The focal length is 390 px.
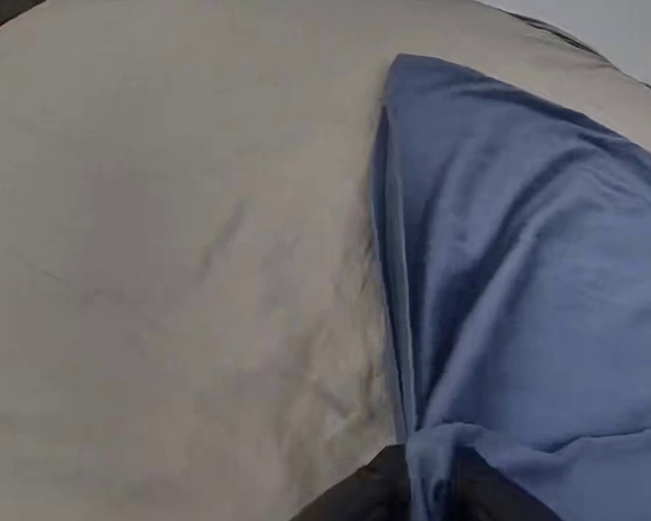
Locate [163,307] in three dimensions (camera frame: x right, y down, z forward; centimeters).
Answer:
(-8.3, 2.2, 18.7)

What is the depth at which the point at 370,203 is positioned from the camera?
0.249 meters

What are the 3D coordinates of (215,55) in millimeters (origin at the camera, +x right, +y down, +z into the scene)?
(-129, -216, 379)

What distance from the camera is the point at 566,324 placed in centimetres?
19.5

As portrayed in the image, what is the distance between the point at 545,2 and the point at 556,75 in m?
0.515

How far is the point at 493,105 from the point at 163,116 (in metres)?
0.314

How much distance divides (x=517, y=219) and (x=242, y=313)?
188 millimetres

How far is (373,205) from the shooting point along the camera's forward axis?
0.246 metres

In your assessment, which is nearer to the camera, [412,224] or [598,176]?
[412,224]

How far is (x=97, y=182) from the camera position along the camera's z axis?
24.1cm

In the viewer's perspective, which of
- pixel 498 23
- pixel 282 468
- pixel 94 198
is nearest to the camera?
pixel 282 468

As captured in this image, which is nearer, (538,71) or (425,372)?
(425,372)

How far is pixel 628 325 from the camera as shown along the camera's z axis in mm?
199

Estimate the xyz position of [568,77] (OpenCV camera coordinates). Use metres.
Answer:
(0.415, -0.346, 0.555)

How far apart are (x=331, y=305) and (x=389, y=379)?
0.160 feet

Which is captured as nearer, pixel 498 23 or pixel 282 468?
pixel 282 468

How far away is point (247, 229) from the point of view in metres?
0.225

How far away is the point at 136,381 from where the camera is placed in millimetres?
163

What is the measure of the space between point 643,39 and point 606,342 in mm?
1161

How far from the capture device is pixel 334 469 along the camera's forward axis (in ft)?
0.482

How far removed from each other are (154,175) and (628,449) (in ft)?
1.091

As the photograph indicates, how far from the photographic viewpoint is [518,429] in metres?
0.153

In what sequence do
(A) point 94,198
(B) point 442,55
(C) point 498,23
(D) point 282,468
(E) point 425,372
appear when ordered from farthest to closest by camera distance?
(C) point 498,23
(B) point 442,55
(A) point 94,198
(E) point 425,372
(D) point 282,468
